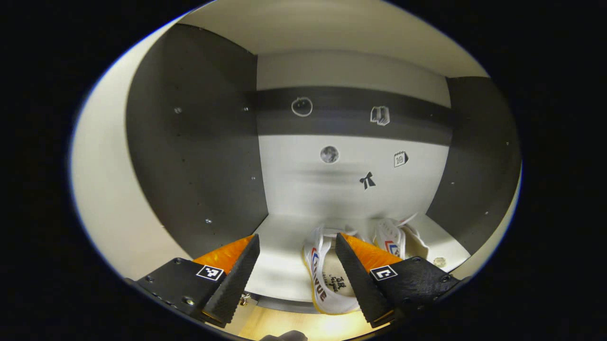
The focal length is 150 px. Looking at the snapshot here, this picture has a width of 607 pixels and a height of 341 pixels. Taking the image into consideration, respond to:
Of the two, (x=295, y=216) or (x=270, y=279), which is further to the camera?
(x=295, y=216)

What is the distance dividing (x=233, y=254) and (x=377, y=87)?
36.3 centimetres

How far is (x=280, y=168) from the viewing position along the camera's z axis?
1.069 ft

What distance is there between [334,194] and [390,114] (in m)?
0.238

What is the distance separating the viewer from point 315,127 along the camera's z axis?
0.280m

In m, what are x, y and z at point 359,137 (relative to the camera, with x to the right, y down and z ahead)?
(0.113, -0.079, 0.281)

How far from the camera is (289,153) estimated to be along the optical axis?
309mm

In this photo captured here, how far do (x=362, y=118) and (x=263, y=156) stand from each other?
0.223 meters

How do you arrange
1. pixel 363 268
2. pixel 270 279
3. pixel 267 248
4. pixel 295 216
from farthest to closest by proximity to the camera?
pixel 295 216, pixel 267 248, pixel 270 279, pixel 363 268

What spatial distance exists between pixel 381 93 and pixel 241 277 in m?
0.370

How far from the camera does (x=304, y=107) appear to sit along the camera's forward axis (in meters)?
0.266

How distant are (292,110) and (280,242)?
300 mm

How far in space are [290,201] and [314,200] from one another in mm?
57

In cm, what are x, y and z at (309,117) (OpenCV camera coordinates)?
(1.3, -12.0, 27.3)

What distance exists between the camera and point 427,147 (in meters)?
0.268

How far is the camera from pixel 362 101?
250 mm

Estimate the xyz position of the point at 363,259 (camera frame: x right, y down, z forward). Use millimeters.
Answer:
(45, 73, 87)

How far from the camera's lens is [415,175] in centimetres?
30.0

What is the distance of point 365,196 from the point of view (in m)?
0.333

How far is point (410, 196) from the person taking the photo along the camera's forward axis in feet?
1.056

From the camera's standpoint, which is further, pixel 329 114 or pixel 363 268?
pixel 329 114

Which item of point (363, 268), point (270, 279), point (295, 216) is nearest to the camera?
point (363, 268)

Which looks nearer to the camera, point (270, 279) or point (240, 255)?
point (240, 255)
